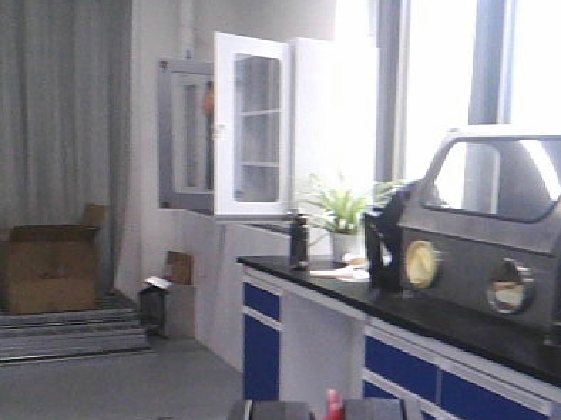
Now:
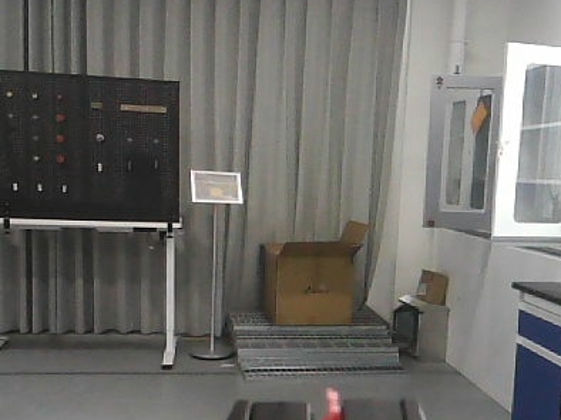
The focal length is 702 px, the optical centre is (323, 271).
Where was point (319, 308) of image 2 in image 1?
[58, 295]
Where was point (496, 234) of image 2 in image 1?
[219, 212]
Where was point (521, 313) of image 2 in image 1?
[246, 285]
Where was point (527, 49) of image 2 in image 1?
[233, 39]
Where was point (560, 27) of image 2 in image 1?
[279, 18]
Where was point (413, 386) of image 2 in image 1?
[162, 364]
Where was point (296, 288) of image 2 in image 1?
[31, 274]
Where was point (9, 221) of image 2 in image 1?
out of view
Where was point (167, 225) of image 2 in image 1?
out of view
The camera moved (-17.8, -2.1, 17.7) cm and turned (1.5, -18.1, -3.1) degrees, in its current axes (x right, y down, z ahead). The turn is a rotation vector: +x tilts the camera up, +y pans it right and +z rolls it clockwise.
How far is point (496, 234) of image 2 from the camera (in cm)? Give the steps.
Match in image 1: (219, 212)
Lens distortion: small
With the camera's turn undone = (219, 212) rotated by (-1.5, 18.1, 3.1) degrees = (445, 231)
Disparity in x = 445 - 496 = -51 px
Pixels from centre = 445 - 323 = 122 px
Depth = (focal length * move right - pixels from centre * move ahead) / disparity = (702 * (-17.8) - 122 * 17.7) / (-51) = (-12495.6 - 2159.4) / (-51) = -14655 / (-51) = 287.4 cm
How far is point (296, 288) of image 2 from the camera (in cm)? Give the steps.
Match in image 1: (31, 274)
Lens distortion: small
With the camera's turn undone = (31, 274) rotated by (-1.5, 18.1, 3.1) degrees = (268, 283)
Disparity in x = 268 - 296 = -28 px
Pixels from centre = 268 - 323 = -55 px
Depth = (focal length * move right - pixels from centre * move ahead) / disparity = (702 * (-17.8) - (-55) * 17.7) / (-28) = (-12495.6 - (-973.5)) / (-28) = -11522.1 / (-28) = 411.5 cm
